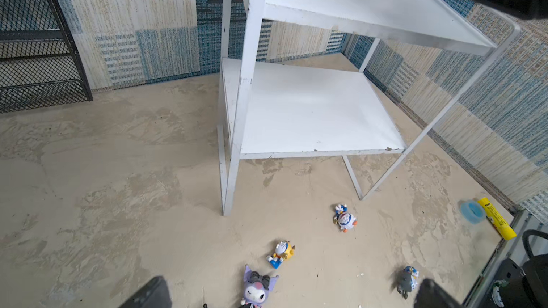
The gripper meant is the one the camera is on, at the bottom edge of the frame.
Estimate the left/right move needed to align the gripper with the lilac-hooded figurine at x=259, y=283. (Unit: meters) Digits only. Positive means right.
-0.052
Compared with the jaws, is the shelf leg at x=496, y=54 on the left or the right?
right
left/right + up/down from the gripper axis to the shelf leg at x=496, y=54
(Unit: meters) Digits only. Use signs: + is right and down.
(0.235, -0.057)
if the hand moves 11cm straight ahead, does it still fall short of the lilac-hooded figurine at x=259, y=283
yes
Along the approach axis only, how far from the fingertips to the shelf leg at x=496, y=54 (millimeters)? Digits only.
236
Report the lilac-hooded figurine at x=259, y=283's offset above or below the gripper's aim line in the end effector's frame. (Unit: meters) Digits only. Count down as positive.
0.226
